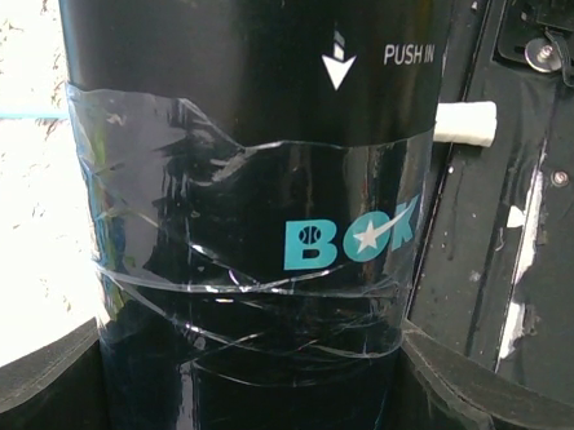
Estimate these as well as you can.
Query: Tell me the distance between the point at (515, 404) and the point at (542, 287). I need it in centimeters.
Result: approx. 29.8 cm
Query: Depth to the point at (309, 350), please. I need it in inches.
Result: approx. 3.2 in
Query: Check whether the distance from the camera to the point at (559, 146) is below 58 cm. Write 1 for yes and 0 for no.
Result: 1
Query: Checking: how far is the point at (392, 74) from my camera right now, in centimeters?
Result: approx. 6.9 cm
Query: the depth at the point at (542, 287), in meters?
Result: approx. 0.338 m
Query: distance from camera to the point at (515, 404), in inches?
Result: approx. 2.9 in
